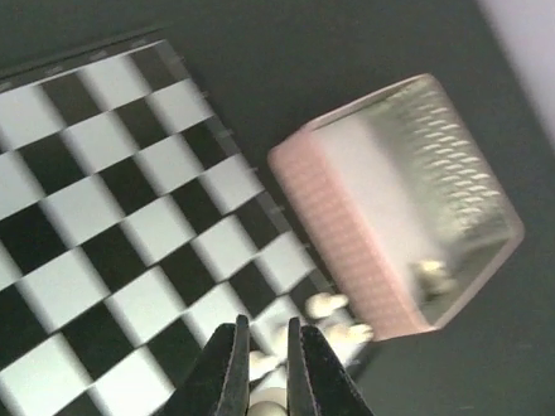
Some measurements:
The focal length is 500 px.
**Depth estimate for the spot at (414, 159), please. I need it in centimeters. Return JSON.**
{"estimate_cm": 47}

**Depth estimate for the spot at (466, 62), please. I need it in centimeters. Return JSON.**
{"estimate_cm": 59}

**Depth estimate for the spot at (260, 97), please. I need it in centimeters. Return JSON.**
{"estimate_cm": 39}

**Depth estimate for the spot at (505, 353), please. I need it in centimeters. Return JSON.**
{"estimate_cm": 46}

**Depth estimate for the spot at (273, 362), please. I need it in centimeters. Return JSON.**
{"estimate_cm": 31}

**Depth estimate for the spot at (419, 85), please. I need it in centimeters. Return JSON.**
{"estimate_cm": 45}

